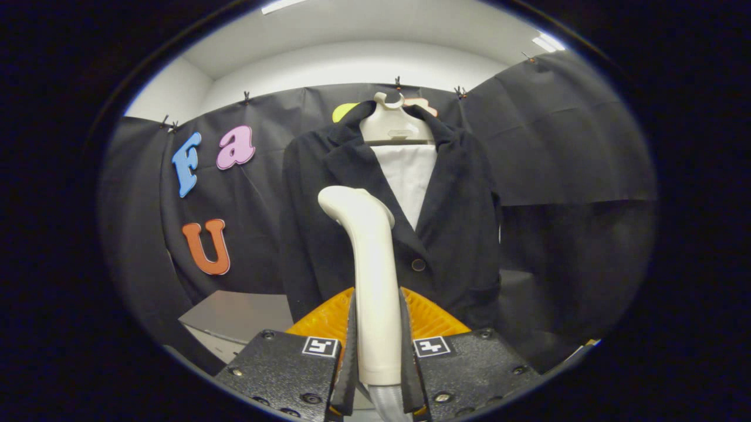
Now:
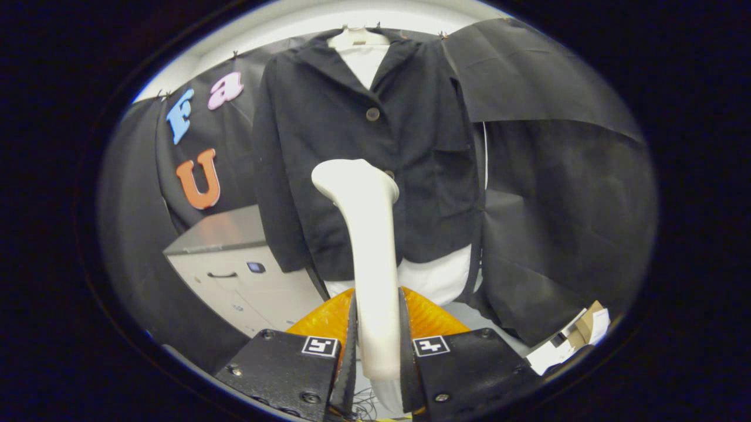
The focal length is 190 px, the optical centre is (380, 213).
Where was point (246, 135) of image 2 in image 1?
[259, 213]
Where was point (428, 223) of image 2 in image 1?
hidden
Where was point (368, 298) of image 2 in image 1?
moved
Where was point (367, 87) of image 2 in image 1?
[413, 224]
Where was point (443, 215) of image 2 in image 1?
hidden
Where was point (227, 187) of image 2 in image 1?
[239, 265]
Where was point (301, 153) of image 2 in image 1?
hidden
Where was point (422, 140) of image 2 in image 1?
[461, 282]
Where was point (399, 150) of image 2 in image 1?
[440, 296]
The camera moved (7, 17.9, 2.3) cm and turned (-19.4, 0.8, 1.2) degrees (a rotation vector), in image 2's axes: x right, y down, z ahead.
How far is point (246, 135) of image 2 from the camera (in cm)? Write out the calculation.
Match in image 1: (259, 213)
Lens distortion: too large to triangulate
Estimated depth ≈ 56.7 cm
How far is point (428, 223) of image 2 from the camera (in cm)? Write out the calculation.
Match in image 1: hidden, so can't triangulate
Estimated depth ≈ 34.7 cm
